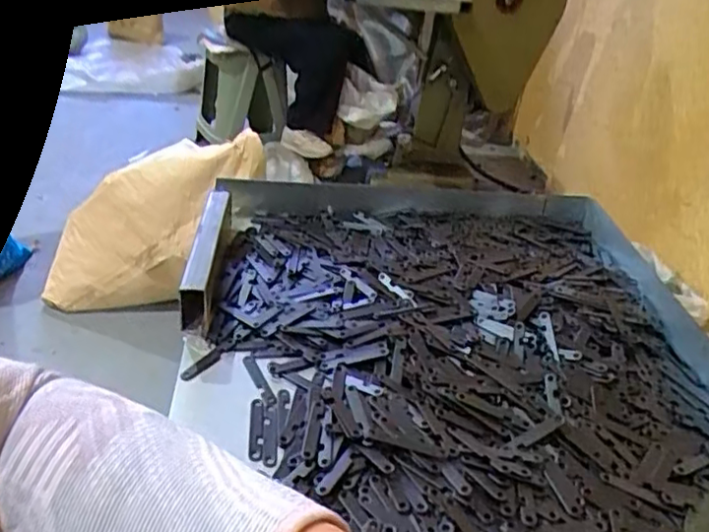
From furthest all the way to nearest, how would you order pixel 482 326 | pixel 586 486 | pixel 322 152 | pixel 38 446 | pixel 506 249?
pixel 322 152 → pixel 506 249 → pixel 482 326 → pixel 586 486 → pixel 38 446

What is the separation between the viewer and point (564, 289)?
561 mm

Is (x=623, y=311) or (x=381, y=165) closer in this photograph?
(x=623, y=311)

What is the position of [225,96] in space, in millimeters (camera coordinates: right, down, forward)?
(-518, -685, 2623)

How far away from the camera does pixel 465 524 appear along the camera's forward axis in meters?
0.370

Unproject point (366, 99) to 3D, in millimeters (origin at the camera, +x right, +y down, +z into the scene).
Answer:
(46, -630, 2456)

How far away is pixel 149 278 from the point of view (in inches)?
68.34

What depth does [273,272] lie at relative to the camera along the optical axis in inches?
22.62

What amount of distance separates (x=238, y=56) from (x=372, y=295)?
6.611ft

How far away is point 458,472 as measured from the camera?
1.289 feet

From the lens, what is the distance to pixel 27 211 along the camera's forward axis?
86.01 inches

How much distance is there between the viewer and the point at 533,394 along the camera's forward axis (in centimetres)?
45.3

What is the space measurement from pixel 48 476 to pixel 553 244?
50.1cm

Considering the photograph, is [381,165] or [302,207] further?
[381,165]

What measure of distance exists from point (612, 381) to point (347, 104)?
2122mm

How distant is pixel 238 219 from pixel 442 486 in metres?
0.360

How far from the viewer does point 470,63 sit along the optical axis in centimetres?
219.0

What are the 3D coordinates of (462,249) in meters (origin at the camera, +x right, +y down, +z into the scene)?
(0.101, -0.015, 0.610)

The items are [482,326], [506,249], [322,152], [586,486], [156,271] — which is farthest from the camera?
[322,152]

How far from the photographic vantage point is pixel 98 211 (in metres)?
1.712

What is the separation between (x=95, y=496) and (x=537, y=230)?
50.6 centimetres

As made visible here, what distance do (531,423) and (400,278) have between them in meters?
0.174

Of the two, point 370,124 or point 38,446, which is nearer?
point 38,446
